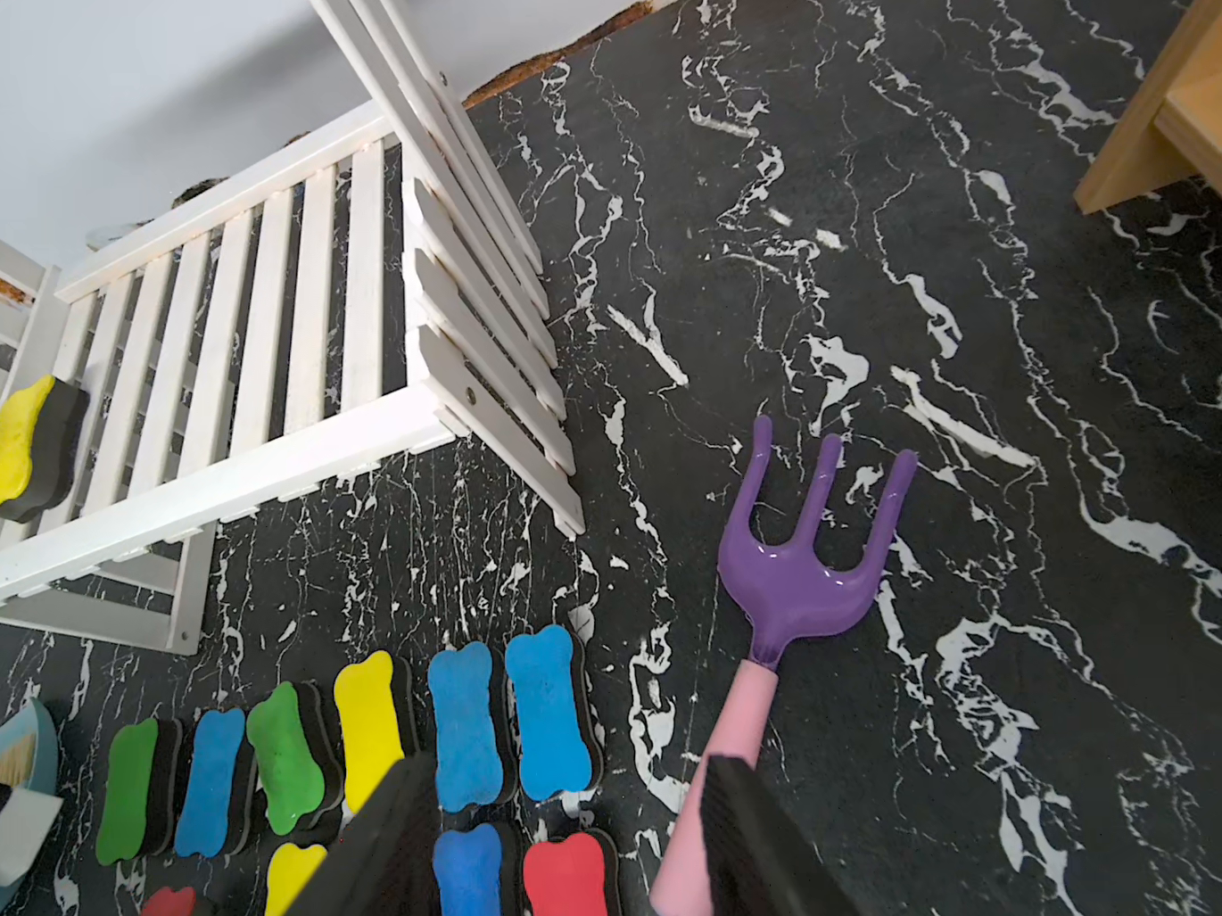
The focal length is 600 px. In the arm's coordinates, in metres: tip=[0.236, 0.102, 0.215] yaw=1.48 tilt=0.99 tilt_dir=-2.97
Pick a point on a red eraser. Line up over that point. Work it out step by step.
Red eraser: pixel (569, 870)
Going straight down, the gripper lands at: (746, 782)
Offset right in the image ≈ -0.076 m
Offset up in the image ≈ -0.033 m
Image right, in the arm's axes = (cos(yaw), sin(yaw)) = (cos(1.48), sin(1.48)) = (0.091, 0.996)
Image up, in the arm's axes = (-sin(yaw), cos(yaw)) = (-0.996, 0.091)
Move = offset right × image right + offset up × image up = -0.076 × (0.091, 0.996) + (-0.033) × (-0.996, 0.091) = (0.026, -0.079) m
New position = tip + move = (0.236, 0.102) + (0.026, -0.079) = (0.262, 0.023) m
Length of the move = √(0.026² + (-0.079)²) = 0.083 m
Lined up to begin with (within 0.02 m)? 0.083 ≥ 0.02, so no
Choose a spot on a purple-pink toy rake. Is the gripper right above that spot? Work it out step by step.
Purple-pink toy rake: pixel (801, 599)
Going straight down, the gripper lands at: (746, 782)
Offset right in the image ≈ 0.035 m
Offset up in the image ≈ 0.069 m
Image right, in the arm's axes = (cos(yaw), sin(yaw)) = (cos(1.48), sin(1.48)) = (0.091, 0.996)
Image up, in the arm's axes = (-sin(yaw), cos(yaw)) = (-0.996, 0.091)
Move = offset right × image right + offset up × image up = 0.035 × (0.091, 0.996) + 0.069 × (-0.996, 0.091) = (-0.066, 0.041) m
New position = tip + move = (0.236, 0.102) + (-0.066, 0.041) = (0.170, 0.143) m
Length of the move = √((-0.066)² + 0.041²) = 0.078 m
Lined up (within 0.02 m)? 0.078 ≥ 0.02, so no
